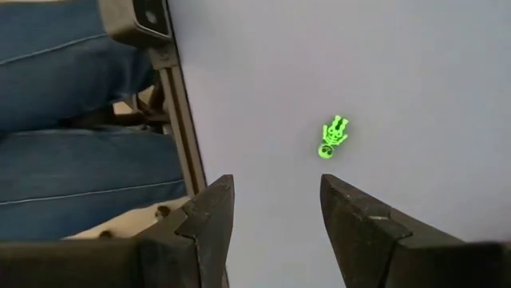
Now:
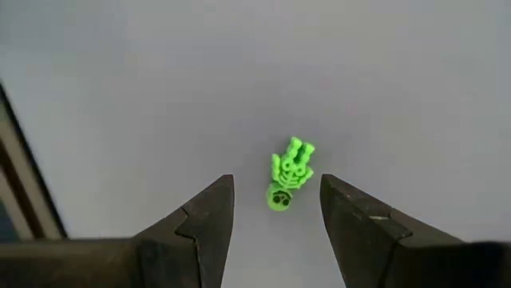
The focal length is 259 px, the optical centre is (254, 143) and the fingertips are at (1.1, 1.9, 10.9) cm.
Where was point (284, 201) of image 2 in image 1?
[328, 151]
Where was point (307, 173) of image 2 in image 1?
[343, 136]
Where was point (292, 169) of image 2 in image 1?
[334, 133]
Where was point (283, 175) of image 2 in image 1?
[329, 136]
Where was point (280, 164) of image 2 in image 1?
[327, 129]
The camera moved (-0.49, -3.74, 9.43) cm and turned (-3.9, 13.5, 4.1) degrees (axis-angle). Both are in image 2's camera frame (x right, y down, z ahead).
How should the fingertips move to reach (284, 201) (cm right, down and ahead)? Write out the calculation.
In image 1: (328, 151)
Lens distortion: small
Without the rotation = (328, 151) rotated by (3.9, -13.5, -4.1) degrees = (265, 130)
Shift in y = 130 - 201 = -71 px
Pixels from centre = 130 - 143 = -13 px
Depth = (focal length * move down - pixels from centre * move ahead) / shift = (259 * (-3.74) - (-13) * 9.43) / (-71) = (-968.66 - (-122.59)) / (-71) = -846.07 / (-71) = 11.9 cm
Right of the camera = (x - centre x) * depth / focal length = (284 - 254) * 11.9 / 259 = 1.4 cm
Down from the camera = (y - centre y) * depth / focal length = (201 - 143) * 11.9 / 259 = 2.7 cm
Offset = (right, down, depth) - fingertips = (1.4, 2.7, 11.9) - (1.1, 1.9, 10.9) = (0.3, 0.8, 1.0) cm
Between the fingers? maybe
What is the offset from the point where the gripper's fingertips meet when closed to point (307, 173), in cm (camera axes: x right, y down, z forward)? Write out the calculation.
In image 1: (343, 136)
Lens distortion: small
Without the rotation = (343, 136) rotated by (3.9, -13.5, -4.1) degrees = (278, 115)
Shift in y = 115 - 173 = -58 px
Pixels from centre = 115 - 143 = -28 px
Depth = (focal length * move down - pixels from centre * move ahead) / shift = (259 * (-3.74) - (-28) * 9.43) / (-58) = (-968.66 - (-264.04)) / (-58) = -704.62 / (-58) = 12.1 cm
Right of the camera = (x - centre x) * depth / focal length = (307 - 254) * 12.1 / 259 = 2.5 cm
Down from the camera = (y - centre y) * depth / focal length = (173 - 143) * 12.1 / 259 = 1.4 cm
Offset = (right, down, depth) - fingertips = (2.5, 1.4, 12.1) - (1.1, 1.9, 10.9) = (1.4, -0.5, 1.2) cm
Between the fingers? maybe
